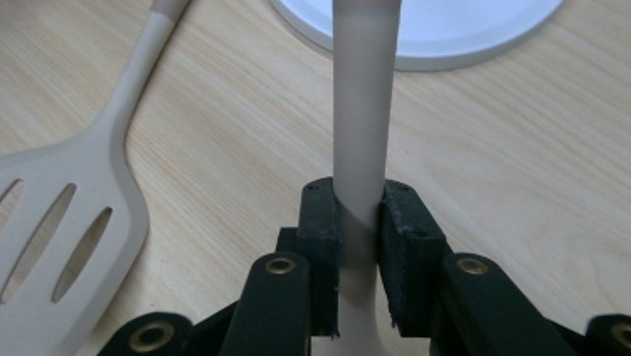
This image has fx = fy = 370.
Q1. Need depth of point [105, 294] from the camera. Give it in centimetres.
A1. Point [105, 294] sits 17.3 centimetres from the camera.

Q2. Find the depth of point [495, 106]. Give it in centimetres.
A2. Point [495, 106] is at a depth of 20.5 centimetres.

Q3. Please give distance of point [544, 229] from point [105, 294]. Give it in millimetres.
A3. The real-world distance between point [544, 229] and point [105, 294] is approximately 218 millimetres.

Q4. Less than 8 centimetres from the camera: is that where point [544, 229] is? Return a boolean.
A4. false

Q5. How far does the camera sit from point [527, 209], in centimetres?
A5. Point [527, 209] appears at a camera distance of 18.5 centimetres.

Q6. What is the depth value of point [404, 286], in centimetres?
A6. The distance between the lens and point [404, 286] is 7.6 centimetres.

